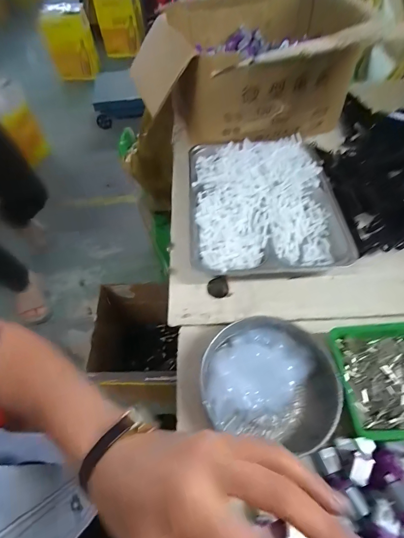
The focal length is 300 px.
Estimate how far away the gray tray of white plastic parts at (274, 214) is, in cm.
46.7
